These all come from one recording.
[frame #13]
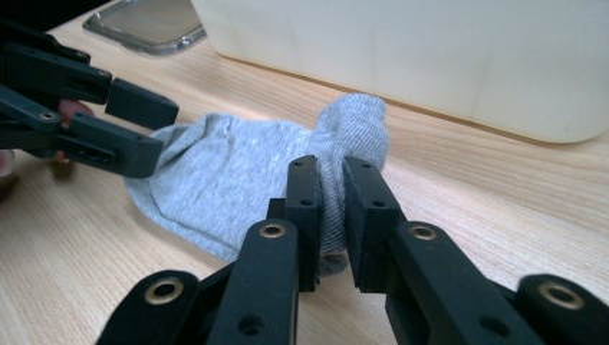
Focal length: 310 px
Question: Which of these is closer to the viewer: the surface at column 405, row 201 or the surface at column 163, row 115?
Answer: the surface at column 405, row 201

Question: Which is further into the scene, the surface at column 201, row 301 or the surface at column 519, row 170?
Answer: the surface at column 519, row 170

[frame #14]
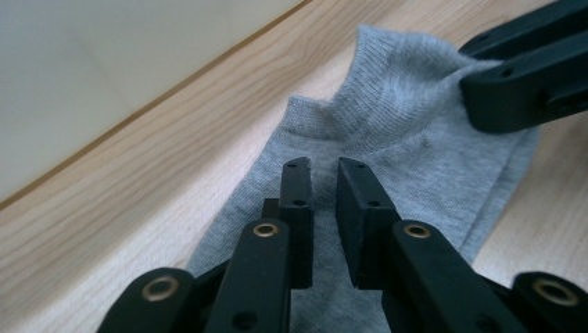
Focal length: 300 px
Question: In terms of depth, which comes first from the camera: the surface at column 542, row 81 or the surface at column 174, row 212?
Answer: the surface at column 542, row 81

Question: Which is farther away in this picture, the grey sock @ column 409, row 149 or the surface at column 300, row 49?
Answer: the surface at column 300, row 49

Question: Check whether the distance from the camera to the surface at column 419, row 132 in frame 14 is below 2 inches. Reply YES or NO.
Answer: NO

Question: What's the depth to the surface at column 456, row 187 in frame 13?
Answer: about 5.8 inches

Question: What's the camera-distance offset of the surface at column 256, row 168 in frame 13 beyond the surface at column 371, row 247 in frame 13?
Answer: about 3.7 inches

